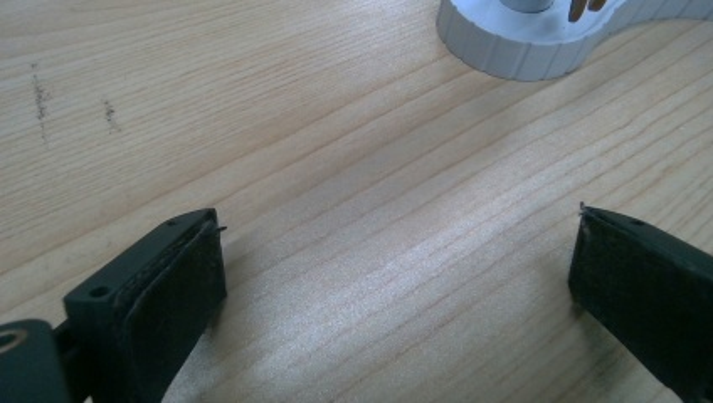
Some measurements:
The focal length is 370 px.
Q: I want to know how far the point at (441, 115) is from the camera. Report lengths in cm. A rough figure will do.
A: approx. 12 cm
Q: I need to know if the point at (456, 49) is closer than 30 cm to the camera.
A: yes
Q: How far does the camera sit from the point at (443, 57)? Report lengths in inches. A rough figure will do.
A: approx. 5 in
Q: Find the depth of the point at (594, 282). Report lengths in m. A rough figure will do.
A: approx. 0.08 m
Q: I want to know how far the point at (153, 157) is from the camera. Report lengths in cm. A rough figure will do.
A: approx. 11 cm
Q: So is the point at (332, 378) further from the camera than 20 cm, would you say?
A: no
